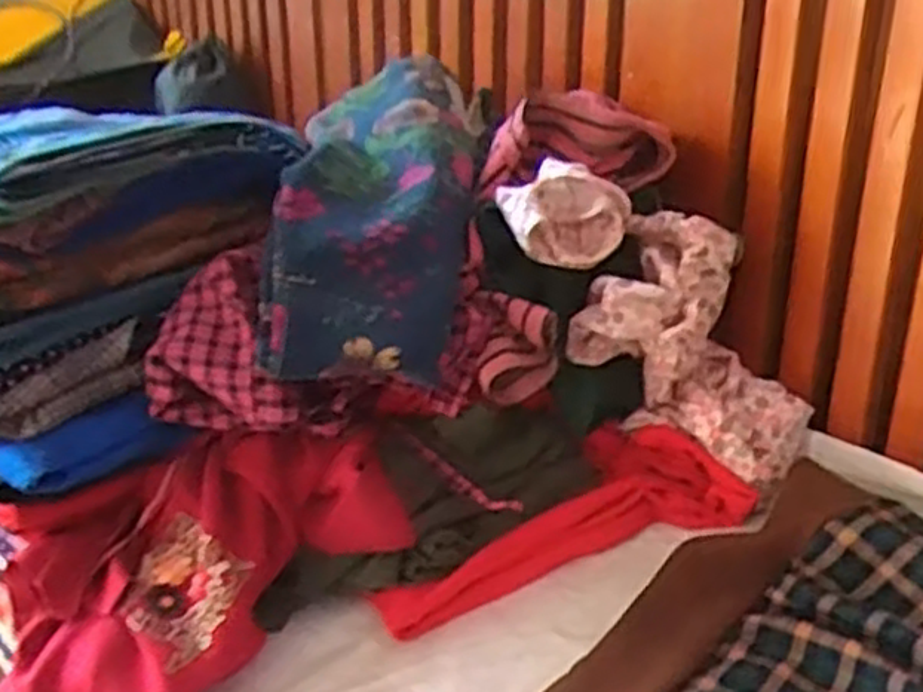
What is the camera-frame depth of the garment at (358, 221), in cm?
68.7
